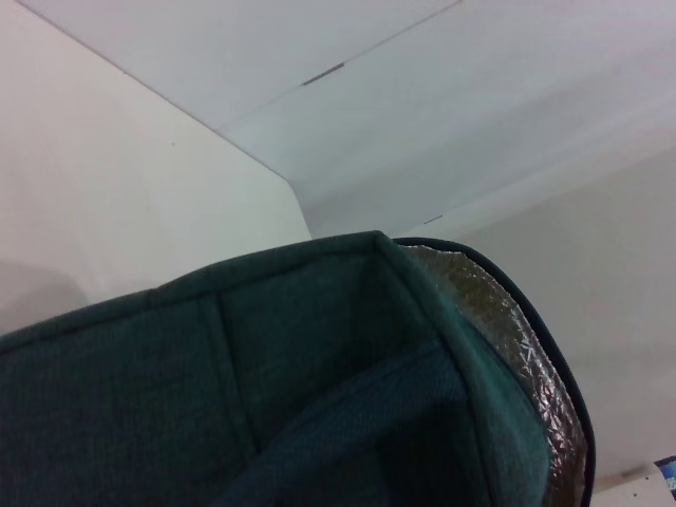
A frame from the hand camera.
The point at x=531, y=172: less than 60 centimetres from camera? nope
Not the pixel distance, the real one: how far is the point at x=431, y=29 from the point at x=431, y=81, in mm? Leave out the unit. 105
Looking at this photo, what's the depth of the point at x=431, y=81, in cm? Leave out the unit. 68.6
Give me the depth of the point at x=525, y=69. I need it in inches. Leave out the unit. 28.8
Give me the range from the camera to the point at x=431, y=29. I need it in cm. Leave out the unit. 58.4
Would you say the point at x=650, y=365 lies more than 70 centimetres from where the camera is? yep
